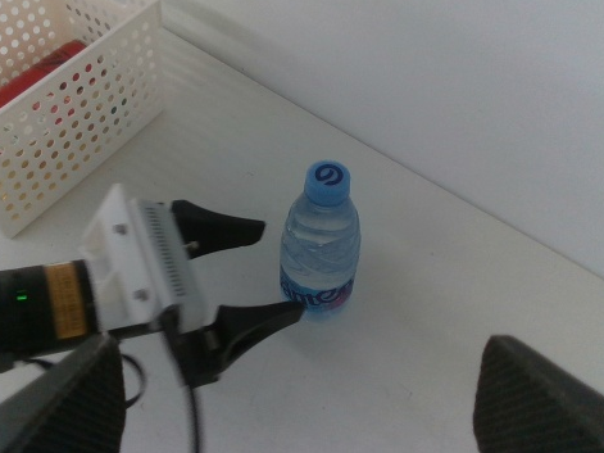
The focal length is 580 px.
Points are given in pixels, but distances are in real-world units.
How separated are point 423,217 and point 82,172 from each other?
0.361m

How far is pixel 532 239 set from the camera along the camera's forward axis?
60.2 cm

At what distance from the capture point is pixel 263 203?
0.612 meters

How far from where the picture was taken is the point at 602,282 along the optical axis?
576 mm

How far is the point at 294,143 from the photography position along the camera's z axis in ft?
2.196

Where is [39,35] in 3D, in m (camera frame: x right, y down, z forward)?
(-0.301, -0.219, 0.652)

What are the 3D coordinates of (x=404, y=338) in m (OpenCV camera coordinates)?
(0.092, 0.100, 0.528)

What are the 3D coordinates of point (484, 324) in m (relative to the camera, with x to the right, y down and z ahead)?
(0.166, 0.089, 0.543)

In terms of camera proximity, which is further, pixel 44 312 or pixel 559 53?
pixel 559 53

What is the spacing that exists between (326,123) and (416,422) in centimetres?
35.5

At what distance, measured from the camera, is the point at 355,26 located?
1.890 ft

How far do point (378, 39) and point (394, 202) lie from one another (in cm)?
16.6

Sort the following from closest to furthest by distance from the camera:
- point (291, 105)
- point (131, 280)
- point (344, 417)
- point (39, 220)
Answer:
1. point (131, 280)
2. point (344, 417)
3. point (39, 220)
4. point (291, 105)

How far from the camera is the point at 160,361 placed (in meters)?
0.495

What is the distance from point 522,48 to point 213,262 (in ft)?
1.074

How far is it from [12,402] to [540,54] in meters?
0.473

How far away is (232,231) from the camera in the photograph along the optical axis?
43.7 cm

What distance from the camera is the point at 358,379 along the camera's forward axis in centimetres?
50.0

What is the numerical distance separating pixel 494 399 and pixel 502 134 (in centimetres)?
46.9

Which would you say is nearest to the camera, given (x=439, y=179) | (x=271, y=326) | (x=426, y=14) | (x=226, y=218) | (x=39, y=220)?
(x=271, y=326)

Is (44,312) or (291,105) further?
(291,105)

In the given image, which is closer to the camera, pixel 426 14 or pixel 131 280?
pixel 131 280

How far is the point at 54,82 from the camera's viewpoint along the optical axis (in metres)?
0.481
